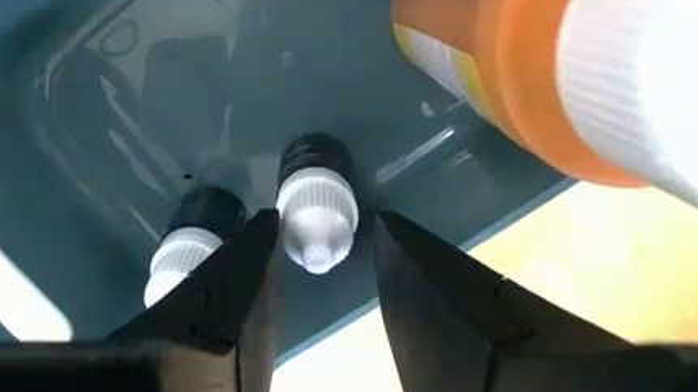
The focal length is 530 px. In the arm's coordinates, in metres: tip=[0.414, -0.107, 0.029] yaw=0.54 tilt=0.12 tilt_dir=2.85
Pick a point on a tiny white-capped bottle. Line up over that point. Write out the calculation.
Tiny white-capped bottle: pixel (317, 203)
Going straight down, the gripper lands at: (335, 234)
Error right in the image ≈ -0.004 m
Error up in the image ≈ 0.007 m
Image right, in the arm's axes = (cos(yaw), sin(yaw)) = (cos(0.54), sin(0.54)) = (0.858, 0.514)
Image up, in the arm's axes = (-sin(yaw), cos(yaw)) = (-0.514, 0.858)
Move = error right × image right + error up × image up = -0.004 × (0.858, 0.514) + 0.007 × (-0.514, 0.858) = (-0.007, 0.004) m
New position = tip + move = (0.414, -0.107) + (-0.007, 0.004) = (0.407, -0.103) m
Length of the move = √((-0.007)² + 0.004²) = 0.008 m
Lined up already (within 0.02 m)? 0.008 < 0.02, so yes
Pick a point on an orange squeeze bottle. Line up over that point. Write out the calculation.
Orange squeeze bottle: pixel (579, 35)
Going straight down, the gripper lands at: (335, 234)
Error right in the image ≈ 0.020 m
Error up in the image ≈ 0.044 m
Image right, in the arm's axes = (cos(yaw), sin(yaw)) = (cos(0.54), sin(0.54)) = (0.858, 0.514)
Image up, in the arm's axes = (-sin(yaw), cos(yaw)) = (-0.514, 0.858)
Move = error right × image right + error up × image up = 0.020 × (0.858, 0.514) + 0.044 × (-0.514, 0.858) = (-0.005, 0.048) m
New position = tip + move = (0.414, -0.107) + (-0.005, 0.048) = (0.409, -0.059) m
Length of the move = √((-0.005)² + 0.048²) = 0.048 m
Lined up already (within 0.02 m)? 0.048 ≥ 0.02, so no
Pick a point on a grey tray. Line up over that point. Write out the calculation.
Grey tray: pixel (10, 67)
Going straight down, the gripper lands at: (335, 234)
Error right in the image ≈ -0.081 m
Error up in the image ≈ 0.030 m
Image right, in the arm's axes = (cos(yaw), sin(yaw)) = (cos(0.54), sin(0.54)) = (0.858, 0.514)
Image up, in the arm's axes = (-sin(yaw), cos(yaw)) = (-0.514, 0.858)
Move = error right × image right + error up × image up = -0.081 × (0.858, 0.514) + 0.030 × (-0.514, 0.858) = (-0.085, -0.016) m
New position = tip + move = (0.414, -0.107) + (-0.085, -0.016) = (0.329, -0.123) m
Length of the move = √((-0.085)² + (-0.016)²) = 0.086 m
Lined up already (within 0.02 m)? 0.086 ≥ 0.02, so no
